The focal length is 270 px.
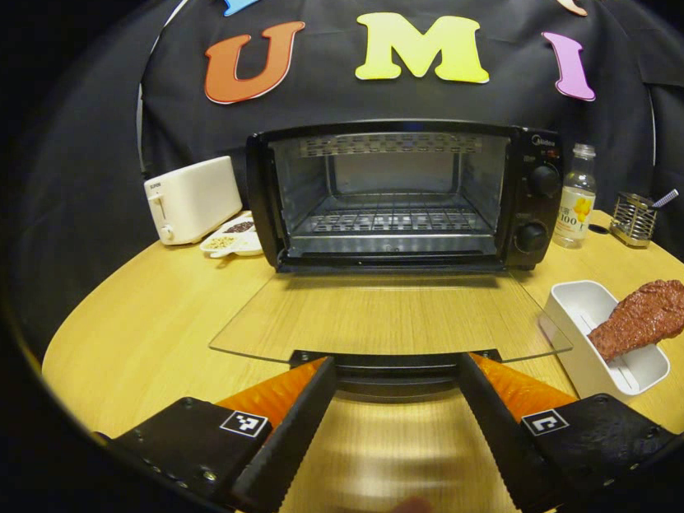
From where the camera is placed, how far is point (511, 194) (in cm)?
21.2

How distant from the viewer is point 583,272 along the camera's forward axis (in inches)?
9.05

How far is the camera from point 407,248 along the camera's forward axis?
0.280 metres

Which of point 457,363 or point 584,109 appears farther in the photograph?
point 584,109

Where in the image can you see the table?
(148, 319)

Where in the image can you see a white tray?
(576, 311)

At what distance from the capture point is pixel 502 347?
0.174 metres

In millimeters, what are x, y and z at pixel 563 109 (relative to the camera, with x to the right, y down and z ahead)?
(545, -449, 394)

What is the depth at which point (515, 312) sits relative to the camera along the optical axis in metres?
0.206

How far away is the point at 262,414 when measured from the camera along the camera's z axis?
8.6cm

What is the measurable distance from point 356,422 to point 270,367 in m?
0.088

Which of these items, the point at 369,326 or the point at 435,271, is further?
the point at 435,271

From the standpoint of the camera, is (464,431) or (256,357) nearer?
(464,431)

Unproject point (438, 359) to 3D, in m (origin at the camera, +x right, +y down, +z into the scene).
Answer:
(0.055, 0.071, 0.139)

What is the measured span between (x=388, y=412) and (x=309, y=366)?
7.3 centimetres

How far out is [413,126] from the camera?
0.655 feet

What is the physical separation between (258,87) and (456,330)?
71.1cm

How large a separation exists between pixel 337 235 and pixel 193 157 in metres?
0.605

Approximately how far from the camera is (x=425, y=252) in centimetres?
27.5
